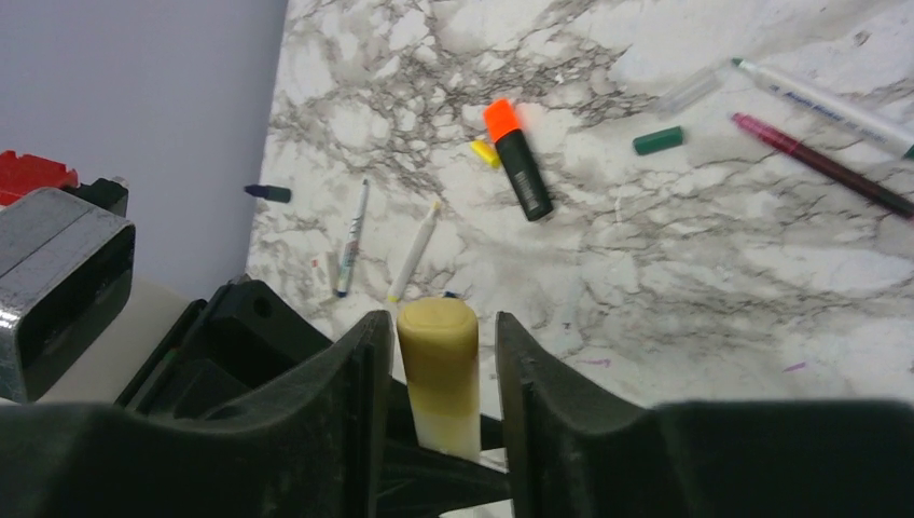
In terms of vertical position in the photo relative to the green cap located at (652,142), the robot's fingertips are further down.
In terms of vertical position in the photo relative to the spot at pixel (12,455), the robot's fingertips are further up.
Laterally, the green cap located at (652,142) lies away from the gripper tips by 13.6 centimetres right.
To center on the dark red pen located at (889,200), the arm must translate right.
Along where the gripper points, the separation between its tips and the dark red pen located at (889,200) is 9.6 centimetres.
